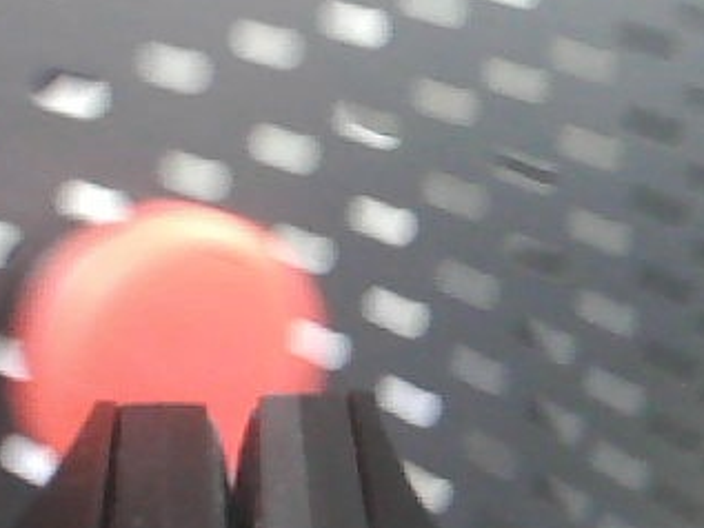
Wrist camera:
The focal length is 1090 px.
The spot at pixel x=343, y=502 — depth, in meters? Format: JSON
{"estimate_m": 0.095}
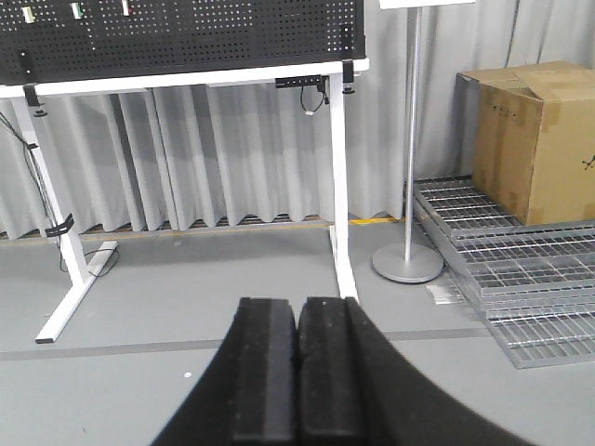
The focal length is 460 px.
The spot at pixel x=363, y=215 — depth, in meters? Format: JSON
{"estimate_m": 2.208}
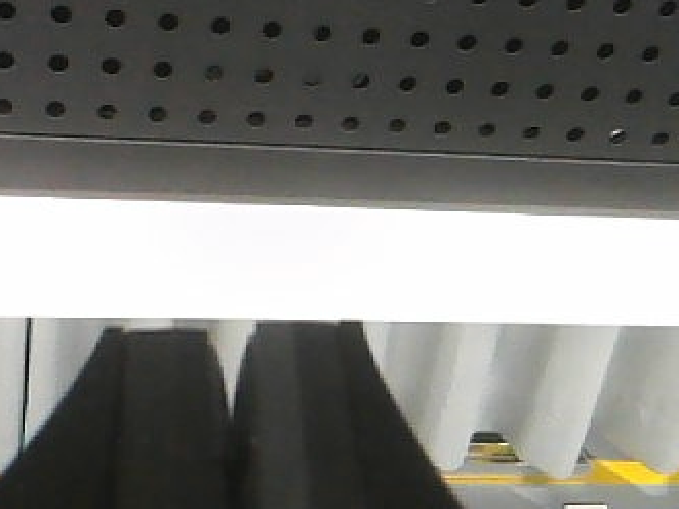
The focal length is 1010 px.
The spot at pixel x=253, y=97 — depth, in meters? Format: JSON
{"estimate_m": 0.315}
